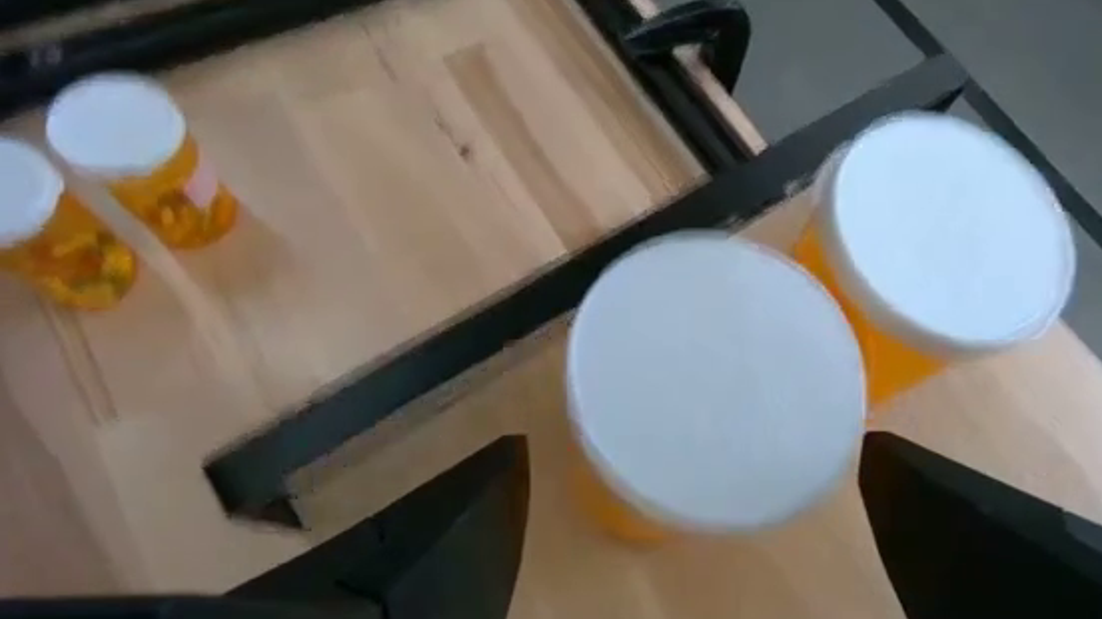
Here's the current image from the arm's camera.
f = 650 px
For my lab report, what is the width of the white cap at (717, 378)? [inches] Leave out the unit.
1.6
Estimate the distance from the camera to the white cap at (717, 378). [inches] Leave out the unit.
3.5
